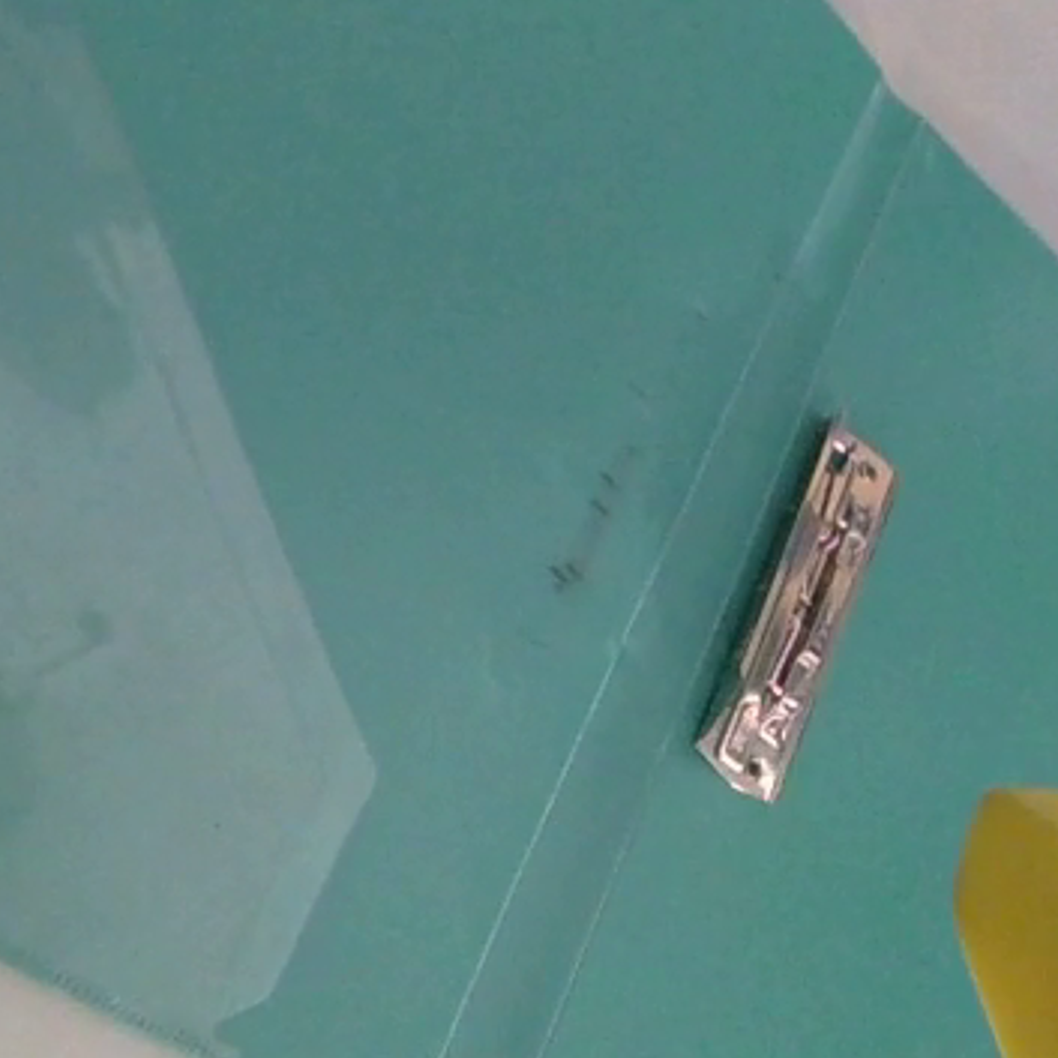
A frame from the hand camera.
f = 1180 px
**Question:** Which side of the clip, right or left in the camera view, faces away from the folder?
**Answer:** Right

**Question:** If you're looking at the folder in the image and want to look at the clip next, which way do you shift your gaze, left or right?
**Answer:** Right

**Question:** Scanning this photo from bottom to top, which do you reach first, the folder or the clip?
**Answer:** The clip

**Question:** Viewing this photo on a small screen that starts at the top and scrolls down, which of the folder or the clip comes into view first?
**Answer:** The folder

